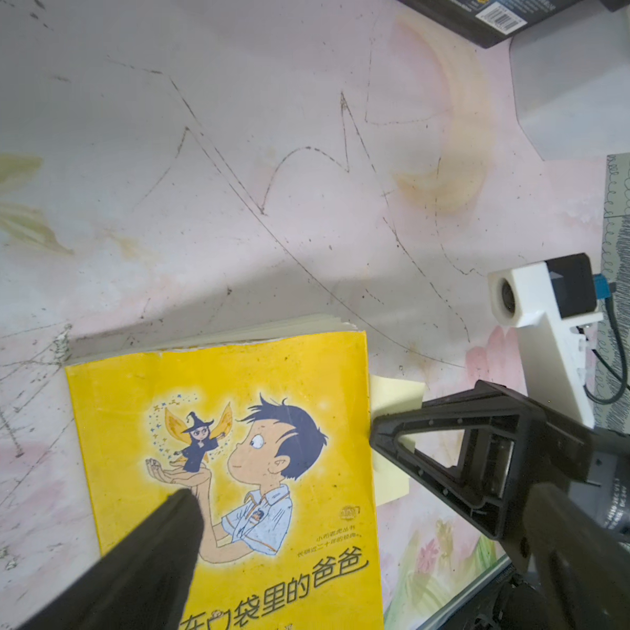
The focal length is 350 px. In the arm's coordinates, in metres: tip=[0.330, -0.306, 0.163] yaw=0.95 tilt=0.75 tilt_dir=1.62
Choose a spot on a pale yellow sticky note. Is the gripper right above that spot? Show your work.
Pale yellow sticky note: at (397, 395)
Spot straight below the gripper: (246, 409)
Gap right in the image ≈ 0.089 m
Gap up in the image ≈ -0.004 m
Image right, in the arm's axes = (cos(yaw), sin(yaw)) = (cos(0.95), sin(0.95)) = (0.582, 0.813)
Image up, in the arm's axes = (-sin(yaw), cos(yaw)) = (-0.813, 0.582)
Move = gap right * image right + gap up * image up = 0.089 * (0.582, 0.813) + (-0.004) * (-0.813, 0.582) = (0.055, 0.070) m
New position = tip + move = (0.330, -0.306) + (0.055, 0.070) = (0.385, -0.236) m
Length of the move = sqrt(0.055^2 + 0.070^2) = 0.089 m
Lined up (within 0.02 m)? 0.089 >= 0.02, so no
